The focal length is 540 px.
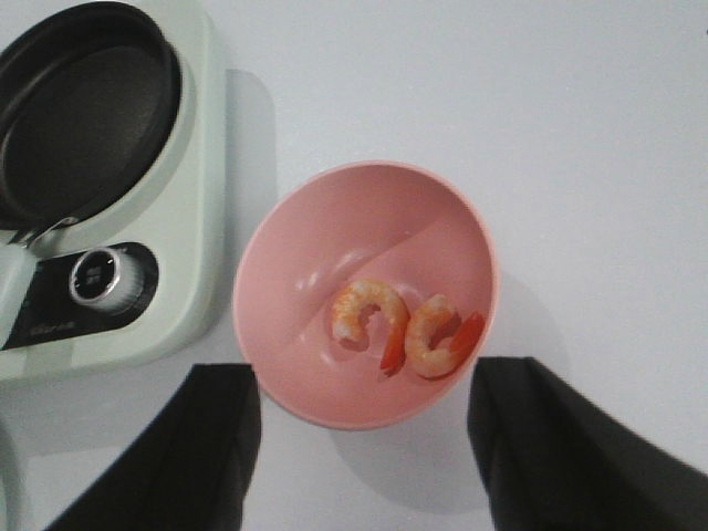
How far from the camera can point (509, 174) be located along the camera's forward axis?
0.32 metres

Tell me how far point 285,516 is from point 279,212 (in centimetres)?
16.2

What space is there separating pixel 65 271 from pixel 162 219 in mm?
64

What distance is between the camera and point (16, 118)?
0.38 meters

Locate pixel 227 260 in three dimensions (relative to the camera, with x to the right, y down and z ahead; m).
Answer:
(-0.081, 0.005, 0.357)

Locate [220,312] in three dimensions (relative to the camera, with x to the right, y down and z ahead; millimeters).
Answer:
(-83, 38, 346)

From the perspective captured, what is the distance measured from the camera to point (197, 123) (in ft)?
1.08

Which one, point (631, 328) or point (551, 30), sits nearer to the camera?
point (631, 328)

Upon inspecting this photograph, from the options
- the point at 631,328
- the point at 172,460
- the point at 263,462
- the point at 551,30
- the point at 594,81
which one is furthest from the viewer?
the point at 551,30

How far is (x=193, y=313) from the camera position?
0.952ft

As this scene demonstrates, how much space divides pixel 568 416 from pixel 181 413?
63mm

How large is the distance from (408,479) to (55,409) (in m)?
0.23

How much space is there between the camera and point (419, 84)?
14.22 inches

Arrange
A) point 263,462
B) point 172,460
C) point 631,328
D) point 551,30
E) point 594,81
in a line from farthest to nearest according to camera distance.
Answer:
point 551,30 → point 594,81 → point 263,462 → point 631,328 → point 172,460

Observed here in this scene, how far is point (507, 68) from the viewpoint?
347 millimetres

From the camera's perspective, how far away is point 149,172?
1.054 feet

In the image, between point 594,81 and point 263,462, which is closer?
point 263,462

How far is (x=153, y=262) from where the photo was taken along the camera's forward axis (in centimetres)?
30.1

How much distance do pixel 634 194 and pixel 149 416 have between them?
1.015 ft

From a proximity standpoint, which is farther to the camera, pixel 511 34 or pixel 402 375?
pixel 511 34

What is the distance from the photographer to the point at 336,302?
0.31m

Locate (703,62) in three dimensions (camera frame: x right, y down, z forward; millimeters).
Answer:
(200, -108, 312)

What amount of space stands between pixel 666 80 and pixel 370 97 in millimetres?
177
